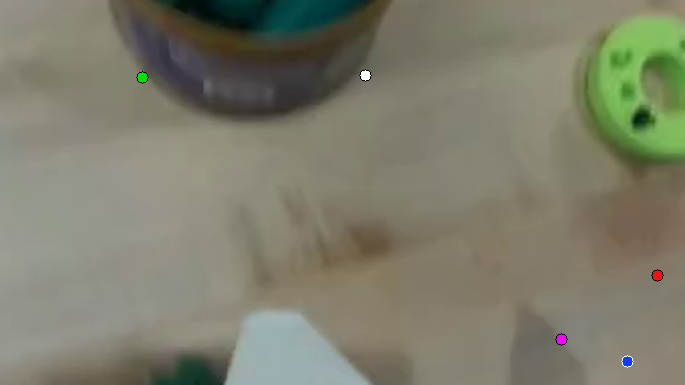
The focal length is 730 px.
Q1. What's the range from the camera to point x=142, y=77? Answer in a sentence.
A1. I'd estimate 39.5 cm.

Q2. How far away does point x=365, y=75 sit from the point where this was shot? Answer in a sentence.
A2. Its depth is about 41.4 cm.

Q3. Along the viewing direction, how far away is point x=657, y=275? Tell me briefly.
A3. About 40.6 cm from the camera.

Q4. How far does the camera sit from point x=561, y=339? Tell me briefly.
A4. Approximately 38.7 cm.

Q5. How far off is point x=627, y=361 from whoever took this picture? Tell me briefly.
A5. Depth: 38.9 cm.

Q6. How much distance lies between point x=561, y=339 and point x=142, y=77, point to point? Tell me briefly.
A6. Best guess: 26.0 cm.

